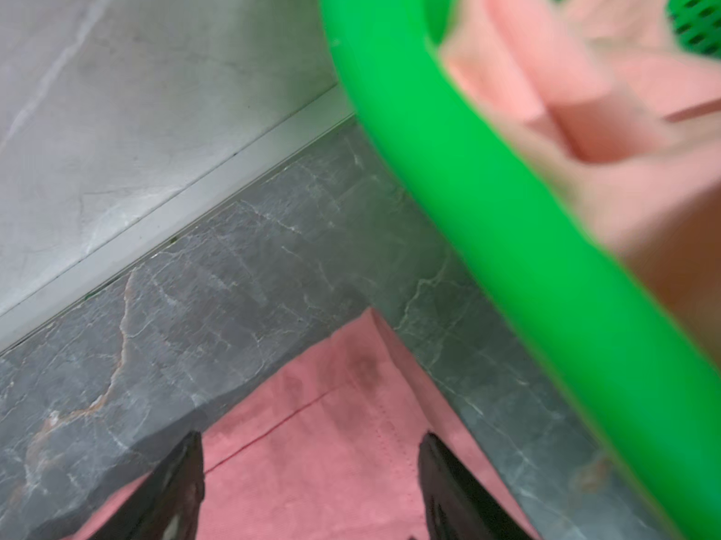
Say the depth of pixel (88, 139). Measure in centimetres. 11.2 cm
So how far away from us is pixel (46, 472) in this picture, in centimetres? 12.7 cm
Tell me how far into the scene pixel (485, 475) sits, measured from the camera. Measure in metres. 0.126 m
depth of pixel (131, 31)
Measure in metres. 0.094 m
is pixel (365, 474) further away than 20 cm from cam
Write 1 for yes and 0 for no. 0
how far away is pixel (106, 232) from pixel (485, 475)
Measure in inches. 8.5 in
